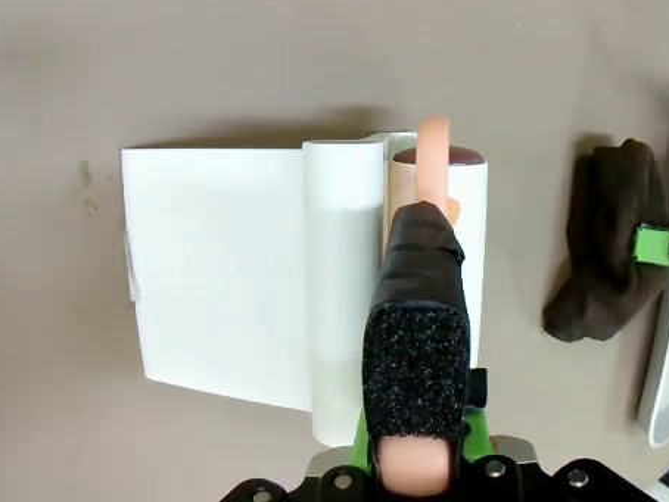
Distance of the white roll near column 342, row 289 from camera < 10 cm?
No
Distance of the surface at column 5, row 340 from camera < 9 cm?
No
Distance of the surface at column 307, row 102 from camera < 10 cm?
No
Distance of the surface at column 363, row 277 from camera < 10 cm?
No
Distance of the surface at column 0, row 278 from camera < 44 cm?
Yes
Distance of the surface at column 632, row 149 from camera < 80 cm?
Yes
